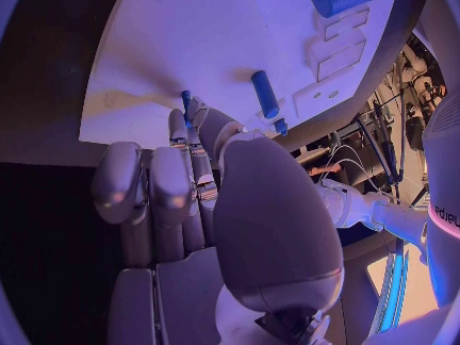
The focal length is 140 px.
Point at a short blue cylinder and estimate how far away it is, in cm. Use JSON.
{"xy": [267, 100], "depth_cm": 12.8}
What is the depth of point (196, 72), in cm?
12.3
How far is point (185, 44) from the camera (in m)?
0.094
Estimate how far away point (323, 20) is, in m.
0.093
